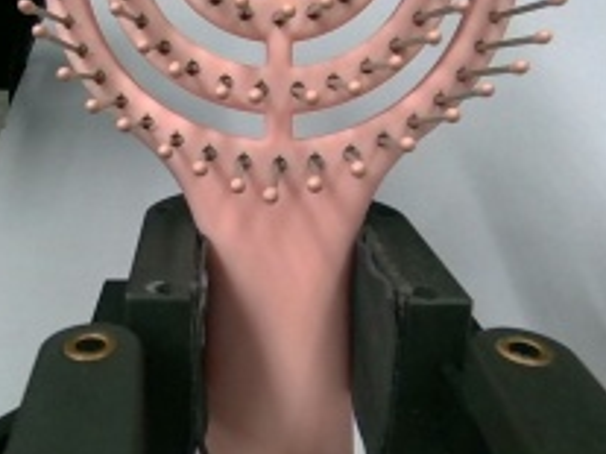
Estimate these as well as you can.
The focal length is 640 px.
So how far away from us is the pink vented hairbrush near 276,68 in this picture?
~7.3 cm
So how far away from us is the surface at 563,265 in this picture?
~25.5 cm
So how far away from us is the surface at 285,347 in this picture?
~8.1 cm
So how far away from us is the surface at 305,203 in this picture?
~7.5 cm
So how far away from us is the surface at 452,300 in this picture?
~7.0 cm
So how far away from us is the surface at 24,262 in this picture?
~25.1 cm
